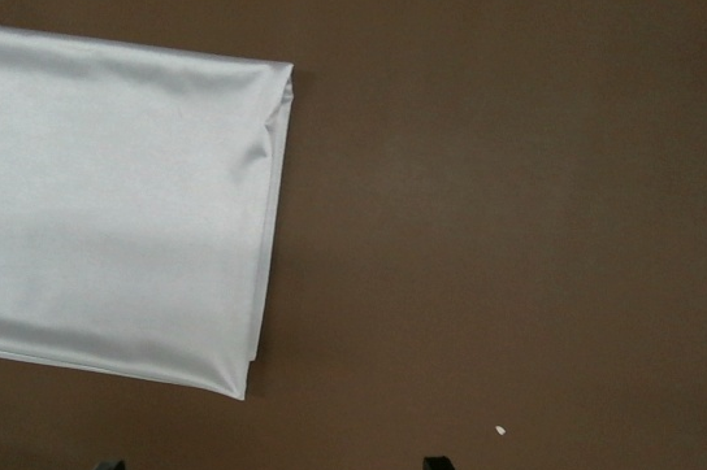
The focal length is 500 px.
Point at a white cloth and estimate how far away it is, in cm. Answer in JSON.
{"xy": [86, 182], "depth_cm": 52.9}
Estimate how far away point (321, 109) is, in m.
0.512
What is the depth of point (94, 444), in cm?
57.2
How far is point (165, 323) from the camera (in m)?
0.537
